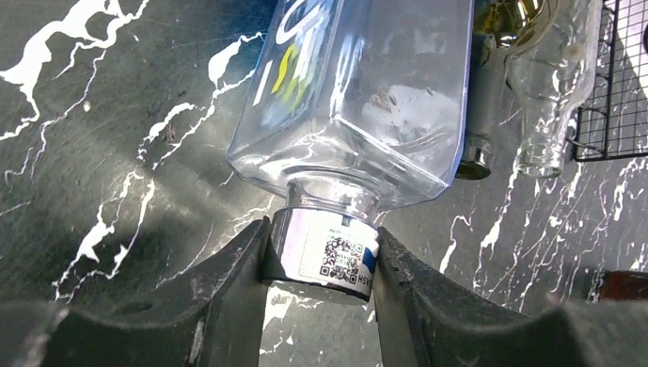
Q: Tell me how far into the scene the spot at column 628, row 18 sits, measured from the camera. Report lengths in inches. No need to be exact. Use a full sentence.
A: Measured from the camera, the spot at column 628, row 18 is 19 in away.
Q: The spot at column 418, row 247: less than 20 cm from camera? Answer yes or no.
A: No
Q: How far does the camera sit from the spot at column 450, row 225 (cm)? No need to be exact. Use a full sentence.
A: From the viewpoint of this photo, the spot at column 450, row 225 is 29 cm away.
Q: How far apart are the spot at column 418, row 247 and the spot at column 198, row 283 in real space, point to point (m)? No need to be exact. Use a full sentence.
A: The vector from the spot at column 418, row 247 to the spot at column 198, row 283 has a length of 0.21 m.
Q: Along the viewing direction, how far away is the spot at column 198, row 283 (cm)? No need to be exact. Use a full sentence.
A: The spot at column 198, row 283 lies at roughly 9 cm from the camera.
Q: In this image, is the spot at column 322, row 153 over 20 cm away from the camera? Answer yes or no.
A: No
